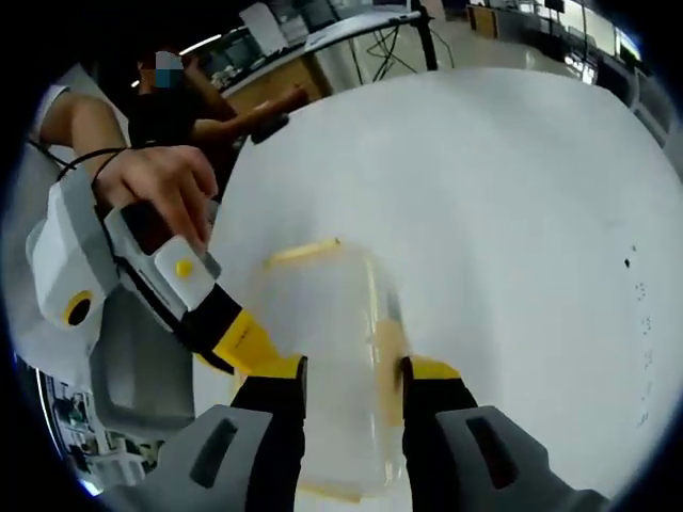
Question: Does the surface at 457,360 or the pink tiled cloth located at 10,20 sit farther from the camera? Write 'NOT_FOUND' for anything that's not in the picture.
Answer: NOT_FOUND

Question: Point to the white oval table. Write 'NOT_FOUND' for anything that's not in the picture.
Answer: 502,202

